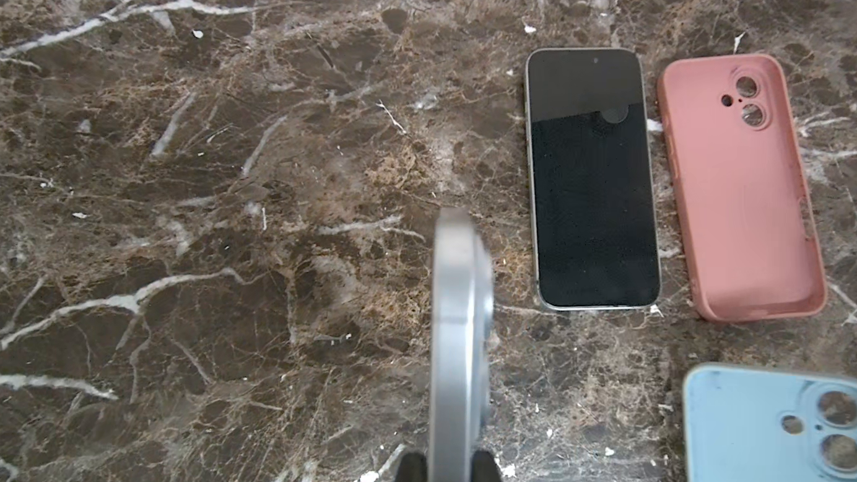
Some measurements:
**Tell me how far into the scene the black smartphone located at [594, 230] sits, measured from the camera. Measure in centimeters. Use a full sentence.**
Looking through the camera, the black smartphone located at [594, 230] is about 23.8 cm away.

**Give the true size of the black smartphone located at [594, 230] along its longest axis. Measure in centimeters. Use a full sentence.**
The estimated length of the black smartphone located at [594, 230] is 14.6 cm.

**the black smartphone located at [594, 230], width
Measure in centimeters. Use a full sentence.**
The span of the black smartphone located at [594, 230] from edge to edge is 7.2 cm.

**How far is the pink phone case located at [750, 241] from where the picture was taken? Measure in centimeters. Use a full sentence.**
Relative to the camera, the pink phone case located at [750, 241] sits at a depth of 24.5 cm.

